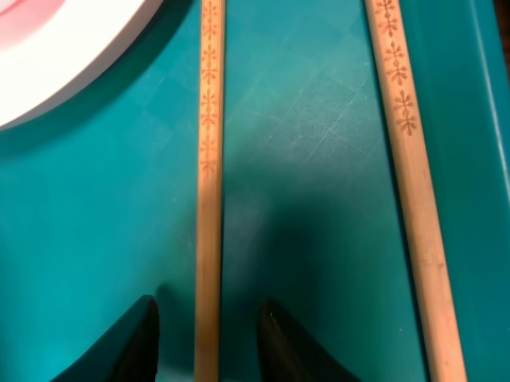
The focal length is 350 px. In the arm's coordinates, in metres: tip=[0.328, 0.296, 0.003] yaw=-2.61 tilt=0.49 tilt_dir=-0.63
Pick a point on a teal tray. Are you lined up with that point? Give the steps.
Teal tray: at (33, 222)
Spot straight below the gripper: (209, 309)
Gap right in the picture ≈ -0.063 m
Gap up in the picture ≈ 0.024 m
Picture right, in the arm's axes = (cos(yaw), sin(yaw)) = (cos(-2.61), sin(-2.61)) = (-0.862, -0.507)
Picture up, in the arm's axes = (-sin(yaw), cos(yaw)) = (0.507, -0.862)
Move = gap right × picture right + gap up × picture up = -0.063 × (-0.862, -0.507) + 0.024 × (0.507, -0.862) = (0.066, 0.011) m
Goal = tip + move = (0.328, 0.296) + (0.066, 0.011) = (0.394, 0.307) m
Distance to move = √(0.066² + 0.011²) = 0.067 m
Lined up (within 0.02 m)? 0.067 ≥ 0.02, so no
